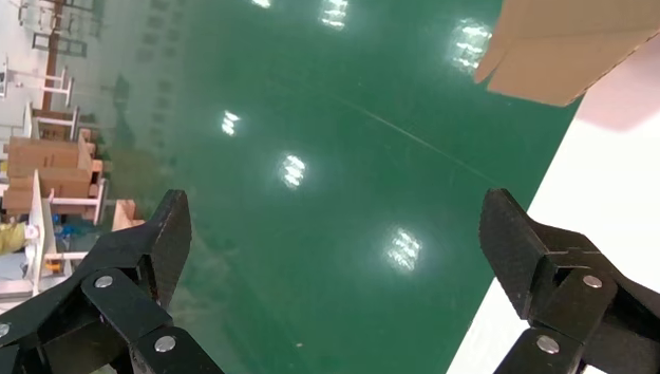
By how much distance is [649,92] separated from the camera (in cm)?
27.1

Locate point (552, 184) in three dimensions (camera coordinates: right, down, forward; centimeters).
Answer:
(14.8, -0.2, 31.2)

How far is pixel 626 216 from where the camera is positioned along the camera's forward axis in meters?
0.28

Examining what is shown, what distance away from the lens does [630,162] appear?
277mm

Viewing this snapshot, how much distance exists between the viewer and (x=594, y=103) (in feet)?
0.96

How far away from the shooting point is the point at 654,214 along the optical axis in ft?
0.88

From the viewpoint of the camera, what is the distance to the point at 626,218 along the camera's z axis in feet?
0.91

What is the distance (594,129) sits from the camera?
293 millimetres

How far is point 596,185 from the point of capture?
29.1 cm

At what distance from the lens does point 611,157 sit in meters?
0.28

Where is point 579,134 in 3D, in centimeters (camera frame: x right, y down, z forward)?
(15.9, -3.4, 30.0)
